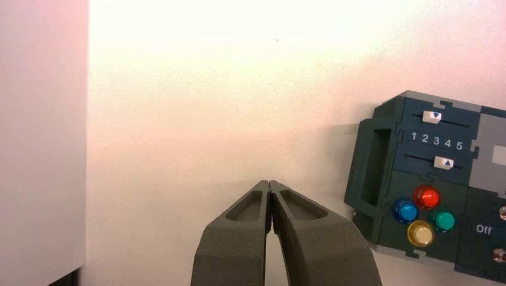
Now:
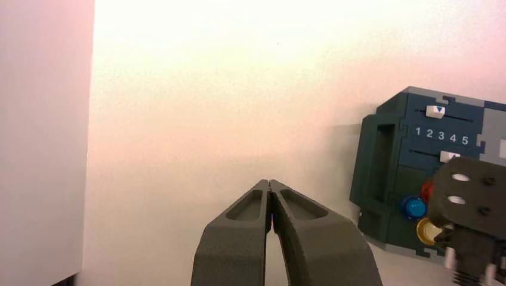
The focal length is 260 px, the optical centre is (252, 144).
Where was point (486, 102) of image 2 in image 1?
[482, 108]
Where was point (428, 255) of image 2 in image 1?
[417, 256]
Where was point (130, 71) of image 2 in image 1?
[127, 67]
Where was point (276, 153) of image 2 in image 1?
[274, 152]
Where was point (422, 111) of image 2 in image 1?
[419, 115]
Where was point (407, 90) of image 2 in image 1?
[405, 94]
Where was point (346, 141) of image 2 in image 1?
[343, 141]
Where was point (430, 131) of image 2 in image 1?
[426, 136]
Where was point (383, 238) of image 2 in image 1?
[375, 240]
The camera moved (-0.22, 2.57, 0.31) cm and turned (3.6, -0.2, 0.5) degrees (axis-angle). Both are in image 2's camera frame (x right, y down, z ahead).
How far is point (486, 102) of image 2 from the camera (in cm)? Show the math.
In image 1: (482, 108)
Lens distortion: small
Without the rotation = (482, 108) rotated by (-3.6, 0.2, -0.5) degrees = (482, 122)
Shift in y = 122 - 102 = 20 px
Pixels from centre = 122 - 144 = -22 px
Depth = (focal length * move down - pixels from centre * move ahead) / shift = (260 * 2.57 - (-22) * 0.31) / 20 = (668.2 - (-6.82)) / 20 = 675.02 / 20 = 33.8 cm
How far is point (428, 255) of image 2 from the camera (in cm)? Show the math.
In image 1: (417, 256)
Lens distortion: small
Without the rotation = (417, 256) rotated by (-3.6, 0.2, -0.5) degrees = (424, 275)
Shift in y = 275 - 255 = 20 px
Pixels from centre = 275 - 144 = 131 px
Depth = (focal length * move down - pixels from centre * move ahead) / shift = (260 * 2.57 - 131 * 0.31) / 20 = (668.2 - 40.61) / 20 = 627.59 / 20 = 31.4 cm
